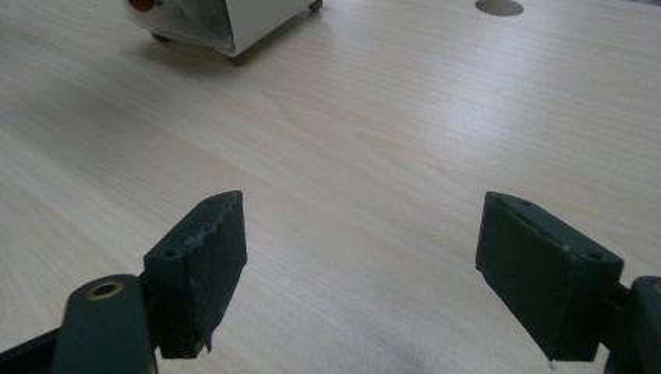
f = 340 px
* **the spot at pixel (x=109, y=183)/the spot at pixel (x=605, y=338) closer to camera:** spot at pixel (x=605, y=338)
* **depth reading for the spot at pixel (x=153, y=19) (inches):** 10.3
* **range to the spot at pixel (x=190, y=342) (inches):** 2.7
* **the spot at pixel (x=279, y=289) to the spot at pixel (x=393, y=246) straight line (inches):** 2.4
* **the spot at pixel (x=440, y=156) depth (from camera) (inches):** 8.3
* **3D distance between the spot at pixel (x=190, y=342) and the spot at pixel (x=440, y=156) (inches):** 7.1
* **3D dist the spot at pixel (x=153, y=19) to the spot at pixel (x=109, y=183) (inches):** 5.6
